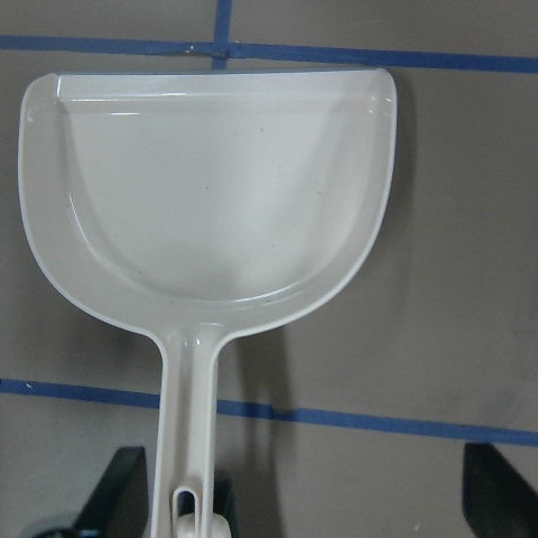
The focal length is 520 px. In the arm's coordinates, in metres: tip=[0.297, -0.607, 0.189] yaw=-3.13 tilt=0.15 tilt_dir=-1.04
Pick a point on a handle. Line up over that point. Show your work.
Handle: at (188, 395)
Spot straight below the gripper: (306, 364)
Gap right in the picture ≈ -0.064 m
Gap up in the picture ≈ -0.005 m
Picture right, in the arm's axes = (cos(yaw), sin(yaw)) = (cos(-3.13), sin(-3.13)) = (-1.000, -0.012)
Picture up, in the arm's axes = (-sin(yaw), cos(yaw)) = (0.012, -1.000)
Move = gap right × picture right + gap up × picture up = -0.064 × (-1.000, -0.012) + (-0.005) × (0.012, -1.000) = (0.064, 0.006) m
Target = tip + move = (0.297, -0.607) + (0.064, 0.006) = (0.361, -0.601) m
Length of the move = √(0.064² + 0.006²) = 0.064 m
Lined up to begin with (within 0.02 m)? 0.064 ≥ 0.02, so no
